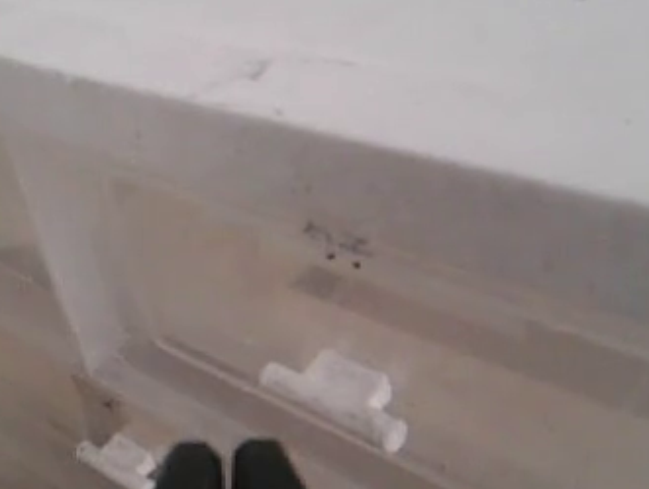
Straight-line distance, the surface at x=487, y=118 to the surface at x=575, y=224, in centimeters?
2.2
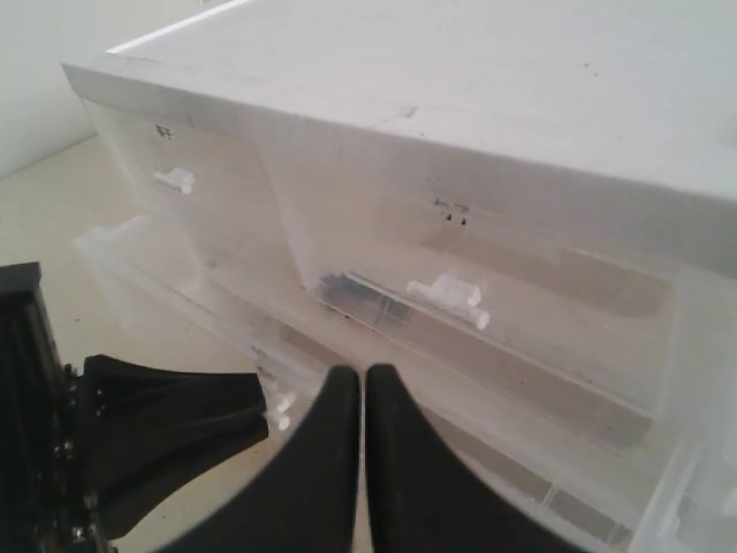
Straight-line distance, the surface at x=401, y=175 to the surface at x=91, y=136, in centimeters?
91.1
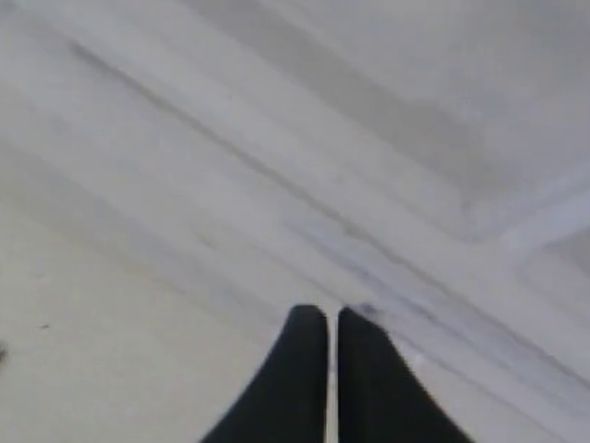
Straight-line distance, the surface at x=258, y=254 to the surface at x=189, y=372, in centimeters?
4.6
